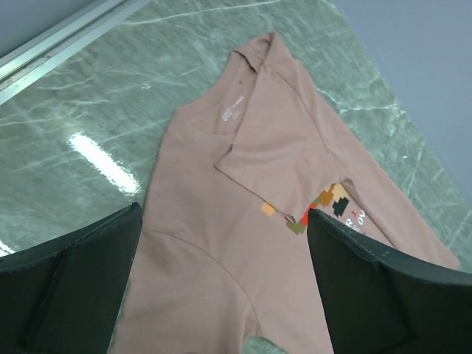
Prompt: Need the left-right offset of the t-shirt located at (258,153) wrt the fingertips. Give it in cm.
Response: That's 3.7 cm right.

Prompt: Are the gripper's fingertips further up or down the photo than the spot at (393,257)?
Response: The gripper's fingertips are further up in the photo.

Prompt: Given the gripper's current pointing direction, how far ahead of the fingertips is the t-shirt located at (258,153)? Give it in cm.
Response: Close to 21.4 cm.

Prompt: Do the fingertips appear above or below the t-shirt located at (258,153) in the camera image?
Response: In the camera image, the fingertips are below the t-shirt located at (258,153).

